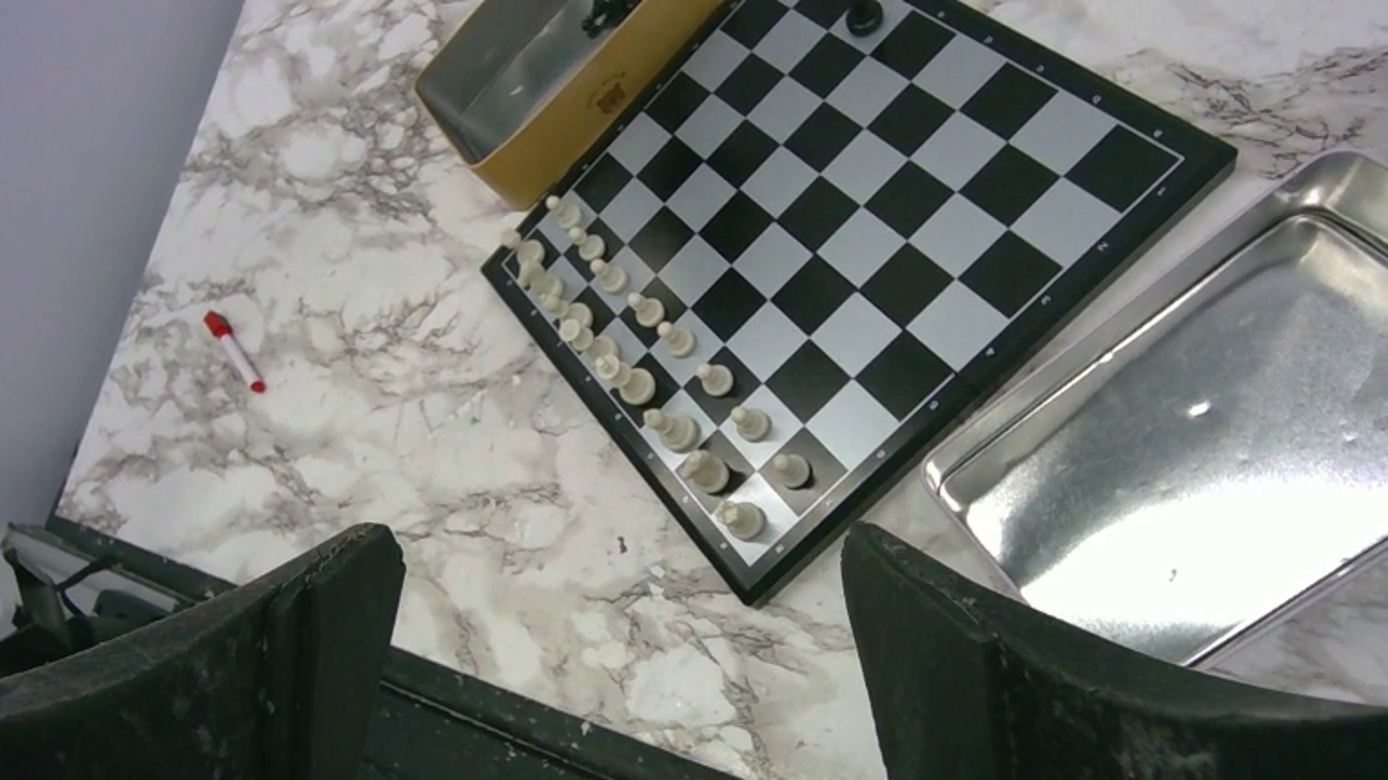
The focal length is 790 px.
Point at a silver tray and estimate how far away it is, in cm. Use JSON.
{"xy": [1171, 485], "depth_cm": 31.1}
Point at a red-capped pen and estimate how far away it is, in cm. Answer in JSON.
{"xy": [215, 321], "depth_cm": 64.3}
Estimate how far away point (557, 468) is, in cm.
45.9
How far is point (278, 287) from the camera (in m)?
0.63
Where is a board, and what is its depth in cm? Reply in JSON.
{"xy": [873, 198], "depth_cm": 39.0}
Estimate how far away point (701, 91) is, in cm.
45.9
